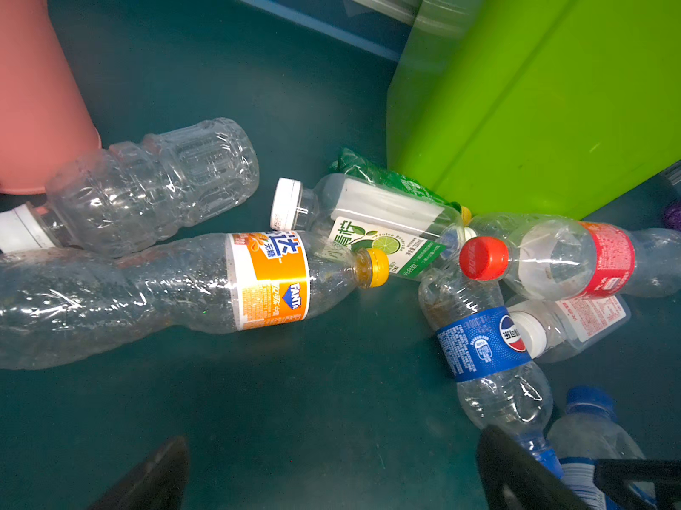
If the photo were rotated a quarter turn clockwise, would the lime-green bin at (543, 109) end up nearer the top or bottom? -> bottom
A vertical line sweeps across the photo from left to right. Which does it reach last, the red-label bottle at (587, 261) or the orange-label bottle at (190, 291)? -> the red-label bottle
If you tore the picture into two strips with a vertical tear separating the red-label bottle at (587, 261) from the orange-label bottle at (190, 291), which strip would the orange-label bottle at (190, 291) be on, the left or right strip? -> left
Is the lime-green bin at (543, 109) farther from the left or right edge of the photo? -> left
